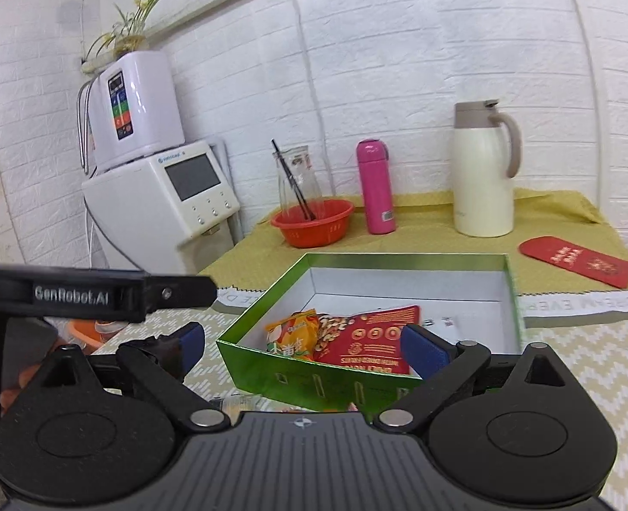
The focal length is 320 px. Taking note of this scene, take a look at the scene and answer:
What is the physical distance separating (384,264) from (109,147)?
31.19 inches

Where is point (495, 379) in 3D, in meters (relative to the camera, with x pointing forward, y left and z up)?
(0.078, -0.053, -0.036)

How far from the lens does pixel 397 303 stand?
0.422 m

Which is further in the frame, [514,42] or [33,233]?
[33,233]

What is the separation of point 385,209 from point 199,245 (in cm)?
48.0

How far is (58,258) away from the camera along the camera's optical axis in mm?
809

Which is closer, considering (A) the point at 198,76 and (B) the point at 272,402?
(B) the point at 272,402

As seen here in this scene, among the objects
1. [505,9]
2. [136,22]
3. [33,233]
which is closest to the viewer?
[505,9]

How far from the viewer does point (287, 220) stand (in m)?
0.722

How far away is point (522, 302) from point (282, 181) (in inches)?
20.33

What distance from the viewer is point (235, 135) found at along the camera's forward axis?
82.0 centimetres

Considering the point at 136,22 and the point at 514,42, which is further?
the point at 136,22

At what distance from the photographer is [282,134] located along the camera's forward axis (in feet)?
2.535

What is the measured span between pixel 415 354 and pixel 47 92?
1243 millimetres

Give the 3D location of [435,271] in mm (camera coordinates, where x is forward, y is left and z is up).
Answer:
(392, -156, -21)

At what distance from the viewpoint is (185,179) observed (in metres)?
0.734

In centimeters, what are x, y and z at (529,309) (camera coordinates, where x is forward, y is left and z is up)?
(33.8, -27.5, -7.1)

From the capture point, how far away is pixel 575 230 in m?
0.492

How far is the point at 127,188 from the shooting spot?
0.723 m

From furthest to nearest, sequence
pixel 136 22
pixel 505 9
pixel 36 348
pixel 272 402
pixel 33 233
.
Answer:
1. pixel 33 233
2. pixel 136 22
3. pixel 505 9
4. pixel 272 402
5. pixel 36 348

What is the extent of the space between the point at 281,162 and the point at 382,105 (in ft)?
0.860

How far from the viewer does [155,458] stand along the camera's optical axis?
39 mm

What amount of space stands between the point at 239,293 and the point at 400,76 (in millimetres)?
561
